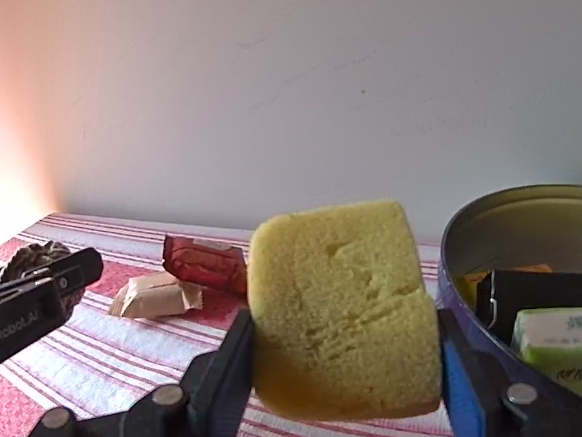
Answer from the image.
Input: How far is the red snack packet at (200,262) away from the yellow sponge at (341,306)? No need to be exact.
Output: 171 mm
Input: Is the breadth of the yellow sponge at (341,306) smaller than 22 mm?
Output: nope
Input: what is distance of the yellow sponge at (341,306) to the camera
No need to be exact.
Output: 112 mm
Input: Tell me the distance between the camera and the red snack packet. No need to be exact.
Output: 256 mm
